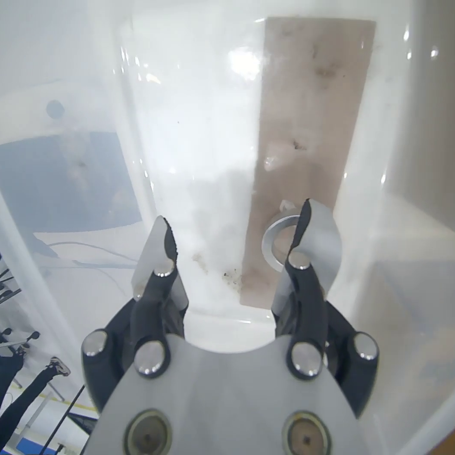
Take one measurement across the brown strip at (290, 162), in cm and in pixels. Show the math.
Physical span ≈ 5.7 cm
Endpoints: (256, 159), (344, 167)
Span in the image = √((344 − 256)² + (167 − 159)²) = 88 px
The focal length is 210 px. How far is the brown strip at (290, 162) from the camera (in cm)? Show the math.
Distance from the camera = focal length × physical span / span in the image = 210 × 5.7 / 88 = 13.6 cm
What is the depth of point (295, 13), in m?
0.103
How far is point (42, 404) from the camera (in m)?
2.257
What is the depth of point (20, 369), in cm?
215.7
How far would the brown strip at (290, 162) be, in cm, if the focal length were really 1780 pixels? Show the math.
Distance from the camera = focal length × physical span / span in the image = 1780 × 5.7 / 88 = 115.3 cm
